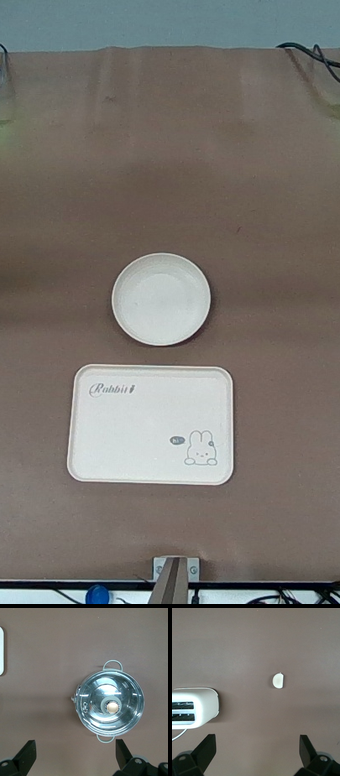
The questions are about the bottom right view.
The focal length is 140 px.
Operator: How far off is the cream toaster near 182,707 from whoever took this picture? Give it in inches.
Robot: ~21.0 inches.
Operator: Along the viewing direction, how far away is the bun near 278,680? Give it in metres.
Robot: ~0.597 metres.
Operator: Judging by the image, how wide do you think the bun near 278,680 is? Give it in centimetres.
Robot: ~4.6 centimetres.
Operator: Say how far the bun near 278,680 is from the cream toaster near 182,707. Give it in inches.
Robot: ~15.2 inches.
